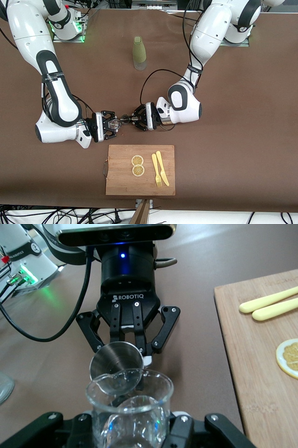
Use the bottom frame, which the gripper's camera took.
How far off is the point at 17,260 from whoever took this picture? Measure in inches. The camera is 28.7 in from the point at 17,260.
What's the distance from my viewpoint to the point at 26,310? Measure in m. Depth: 0.651 m.
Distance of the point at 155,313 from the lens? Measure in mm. About 237 mm.
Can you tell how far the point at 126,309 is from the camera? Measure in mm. That's 234 mm.
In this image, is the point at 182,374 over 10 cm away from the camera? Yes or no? yes
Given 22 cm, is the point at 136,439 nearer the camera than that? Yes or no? yes
